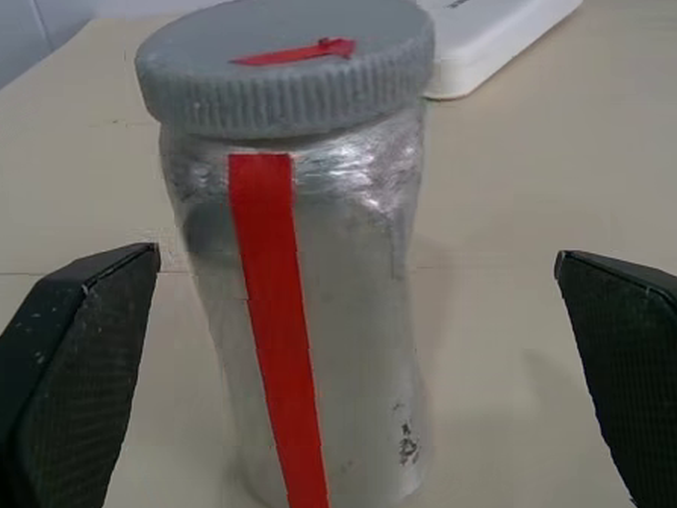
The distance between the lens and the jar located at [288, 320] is 4 inches.
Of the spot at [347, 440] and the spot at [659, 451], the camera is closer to the spot at [659, 451].
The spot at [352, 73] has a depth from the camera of 3 inches.
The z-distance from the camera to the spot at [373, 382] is 5 inches.
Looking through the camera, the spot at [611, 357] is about 3 inches away.
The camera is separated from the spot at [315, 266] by 4 inches.
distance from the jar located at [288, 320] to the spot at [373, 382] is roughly 1 inch
